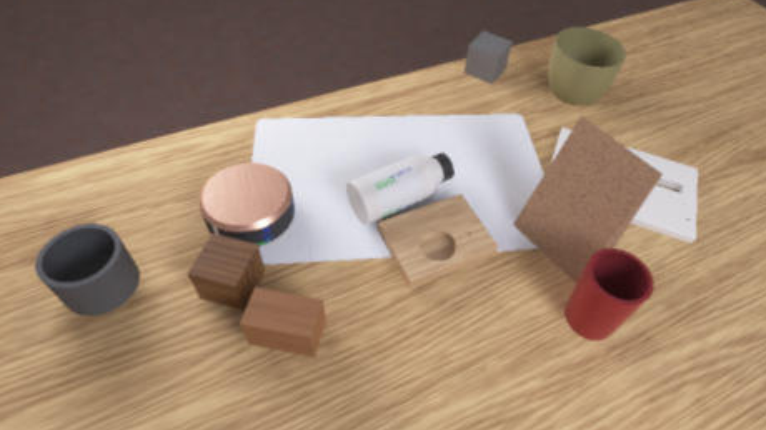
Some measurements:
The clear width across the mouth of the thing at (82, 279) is 53 millimetres.
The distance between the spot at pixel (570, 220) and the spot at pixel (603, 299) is 97 millimetres.
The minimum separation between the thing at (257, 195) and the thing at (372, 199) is 52 millimetres.
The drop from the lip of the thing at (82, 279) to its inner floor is 40 millimetres.
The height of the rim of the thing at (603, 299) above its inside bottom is 70 millimetres.
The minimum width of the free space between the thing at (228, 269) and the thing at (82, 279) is 57 millimetres.
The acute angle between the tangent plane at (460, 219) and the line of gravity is 90°.
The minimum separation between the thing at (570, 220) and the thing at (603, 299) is 12 millimetres.
